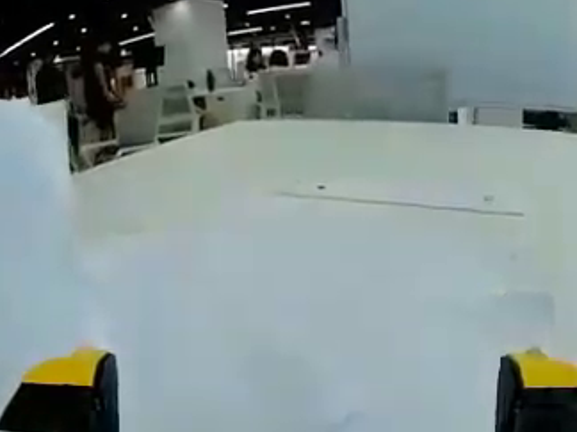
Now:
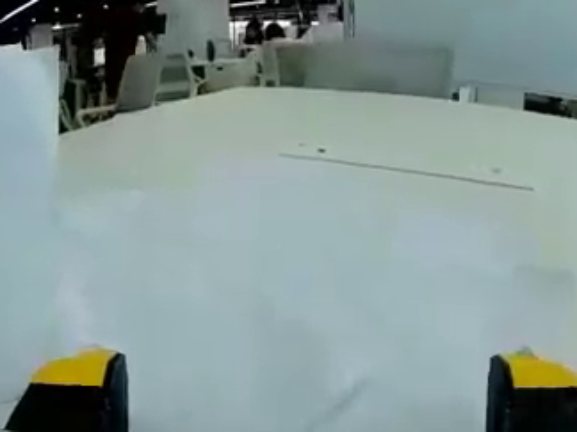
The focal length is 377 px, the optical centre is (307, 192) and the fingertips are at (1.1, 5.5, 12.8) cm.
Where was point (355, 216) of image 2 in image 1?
[354, 251]
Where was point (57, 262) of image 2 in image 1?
[72, 304]
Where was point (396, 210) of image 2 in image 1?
[393, 244]
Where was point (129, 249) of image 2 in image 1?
[142, 293]
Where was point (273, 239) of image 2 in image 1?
[277, 278]
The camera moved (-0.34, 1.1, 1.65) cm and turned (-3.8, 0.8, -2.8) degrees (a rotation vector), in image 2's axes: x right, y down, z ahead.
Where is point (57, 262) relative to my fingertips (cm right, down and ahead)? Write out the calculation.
In image 1: (72, 304)
Lens distortion: too large to triangulate
Estimated depth: about 21.1 cm
Right of the camera: about -16.9 cm
Down from the camera: about 4.8 cm
Offset = (right, down, depth) - fingertips = (-16.9, 4.8, 21.1) - (1.1, 5.5, 12.8) = (-18.0, -0.7, 8.3) cm
Is that point where the fingertips would close? no
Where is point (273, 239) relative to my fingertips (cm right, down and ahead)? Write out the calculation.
In image 1: (277, 278)
Lens distortion: too large to triangulate
Estimated depth: about 25.1 cm
Right of the camera = (x - centre x) * depth / focal length = (273 - 307) * 25.1 / 377 = -2.3 cm
Down from the camera = (y - centre y) * depth / focal length = (239 - 192) * 25.1 / 377 = 3.1 cm
Offset = (right, down, depth) - fingertips = (-2.3, 3.1, 25.1) - (1.1, 5.5, 12.8) = (-3.4, -2.4, 12.3) cm
Is that point where the fingertips would close? no
